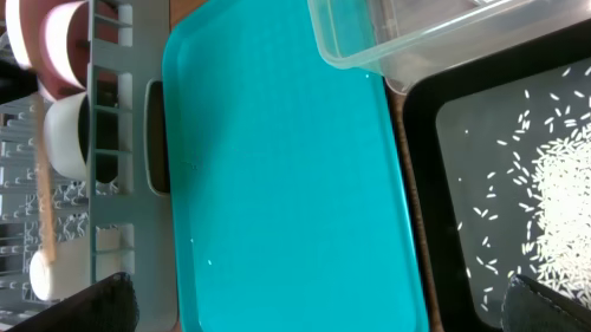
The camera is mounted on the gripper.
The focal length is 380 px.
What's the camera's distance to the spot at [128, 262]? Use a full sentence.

The z-distance from the camera to the spot at [128, 262] is 46.5 centimetres.

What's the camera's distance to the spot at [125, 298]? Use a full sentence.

The z-distance from the camera to the spot at [125, 298] is 9.4 centimetres.

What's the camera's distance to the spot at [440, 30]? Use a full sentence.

The z-distance from the camera to the spot at [440, 30] is 19.2 centimetres.

